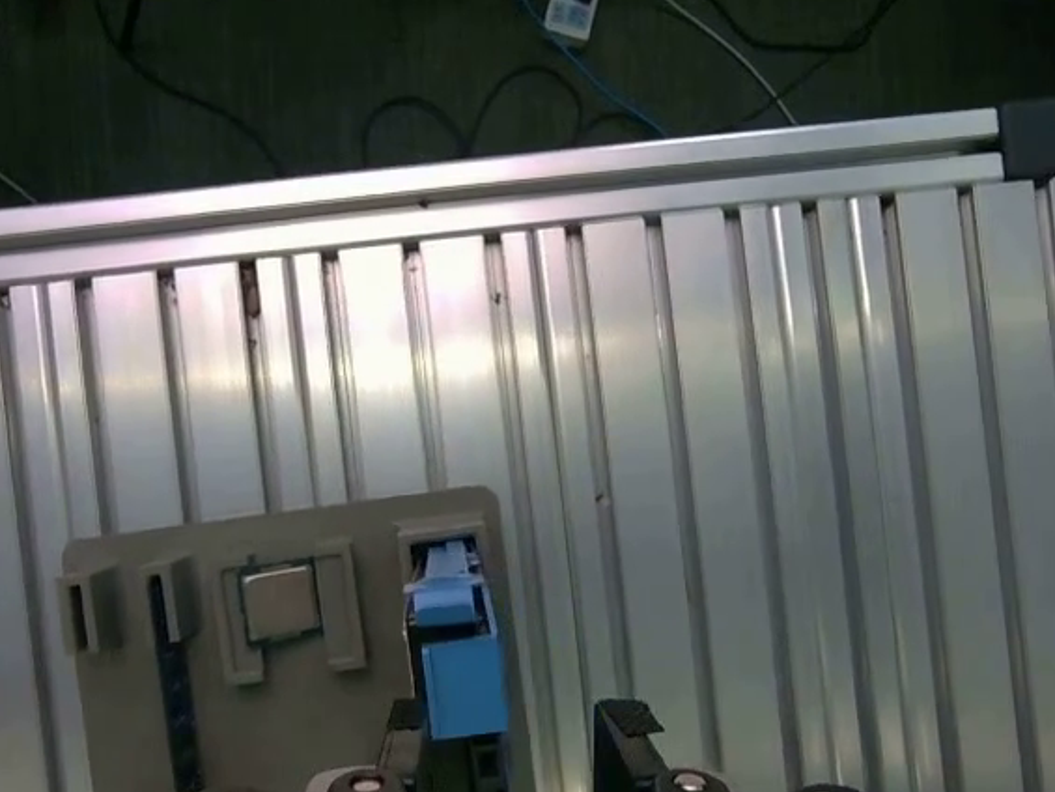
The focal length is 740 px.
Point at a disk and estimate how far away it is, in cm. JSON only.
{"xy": [462, 680], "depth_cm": 19.9}
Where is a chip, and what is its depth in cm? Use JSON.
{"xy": [279, 600], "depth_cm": 33.9}
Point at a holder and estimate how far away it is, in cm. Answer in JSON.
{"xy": [137, 550], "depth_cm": 34.6}
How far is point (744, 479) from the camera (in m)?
0.362
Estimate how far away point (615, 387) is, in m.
0.361
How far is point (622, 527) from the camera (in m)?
0.360
